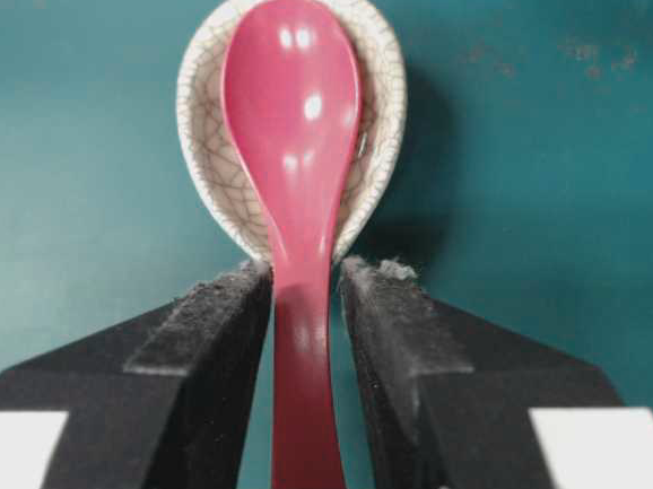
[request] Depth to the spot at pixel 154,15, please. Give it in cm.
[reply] About 24.0cm.
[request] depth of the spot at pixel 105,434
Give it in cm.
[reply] About 7.9cm.
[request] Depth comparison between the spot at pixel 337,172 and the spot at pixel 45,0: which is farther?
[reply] The spot at pixel 45,0.
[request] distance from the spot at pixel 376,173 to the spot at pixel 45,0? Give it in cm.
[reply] About 14.0cm.
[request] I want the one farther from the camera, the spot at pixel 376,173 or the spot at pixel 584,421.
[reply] The spot at pixel 376,173.
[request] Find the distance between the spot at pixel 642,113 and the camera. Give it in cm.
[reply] About 21.1cm.
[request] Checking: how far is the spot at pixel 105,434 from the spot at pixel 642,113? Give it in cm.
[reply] About 18.3cm.
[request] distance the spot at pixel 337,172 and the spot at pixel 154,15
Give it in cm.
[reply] About 9.5cm.
